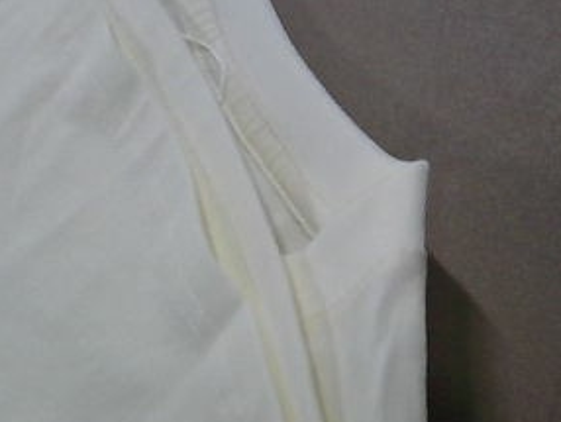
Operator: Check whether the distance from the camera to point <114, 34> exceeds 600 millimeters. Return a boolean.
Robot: False
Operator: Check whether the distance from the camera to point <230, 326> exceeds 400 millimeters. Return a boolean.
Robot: False
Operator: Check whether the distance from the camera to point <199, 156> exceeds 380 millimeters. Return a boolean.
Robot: False
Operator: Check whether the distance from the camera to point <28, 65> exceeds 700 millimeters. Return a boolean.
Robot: False
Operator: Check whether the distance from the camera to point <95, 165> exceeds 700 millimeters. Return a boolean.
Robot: False
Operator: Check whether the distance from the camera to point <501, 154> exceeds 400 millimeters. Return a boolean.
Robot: False
